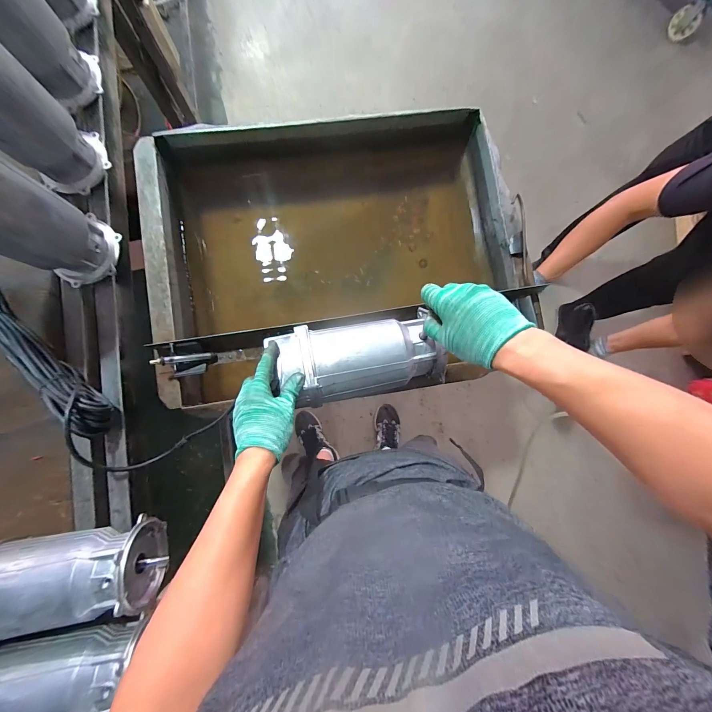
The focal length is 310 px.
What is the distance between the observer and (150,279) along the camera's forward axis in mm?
590

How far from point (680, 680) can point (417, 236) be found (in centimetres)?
84.9

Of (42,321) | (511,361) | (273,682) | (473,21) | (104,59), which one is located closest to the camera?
(273,682)

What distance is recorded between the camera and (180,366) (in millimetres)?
582

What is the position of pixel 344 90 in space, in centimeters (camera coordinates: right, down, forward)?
(-6.2, -139.2, 159.9)

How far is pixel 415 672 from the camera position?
17.2 cm

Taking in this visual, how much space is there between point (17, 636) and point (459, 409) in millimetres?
1374

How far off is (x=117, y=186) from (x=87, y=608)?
2.437 feet

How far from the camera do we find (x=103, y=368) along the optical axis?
0.572 metres

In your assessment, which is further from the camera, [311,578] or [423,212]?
[423,212]

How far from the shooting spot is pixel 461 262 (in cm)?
80.4

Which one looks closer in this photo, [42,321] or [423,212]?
[42,321]

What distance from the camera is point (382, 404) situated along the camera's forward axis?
4.574 ft

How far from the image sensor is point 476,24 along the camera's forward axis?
1.661 m

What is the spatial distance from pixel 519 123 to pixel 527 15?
49.3 centimetres

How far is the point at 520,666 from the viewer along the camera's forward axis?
157 mm

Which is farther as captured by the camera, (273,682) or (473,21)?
(473,21)

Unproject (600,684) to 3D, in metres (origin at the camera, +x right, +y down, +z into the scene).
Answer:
(0.113, 0.152, 0.141)

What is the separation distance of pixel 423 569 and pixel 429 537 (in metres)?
0.034

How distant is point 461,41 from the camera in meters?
1.654

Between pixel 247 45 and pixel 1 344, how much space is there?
1.915 metres

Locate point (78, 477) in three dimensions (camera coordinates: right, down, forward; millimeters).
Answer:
(-498, 218, 548)

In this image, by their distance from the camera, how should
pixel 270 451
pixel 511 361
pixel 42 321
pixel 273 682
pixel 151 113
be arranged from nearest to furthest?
pixel 273 682 → pixel 511 361 → pixel 270 451 → pixel 42 321 → pixel 151 113
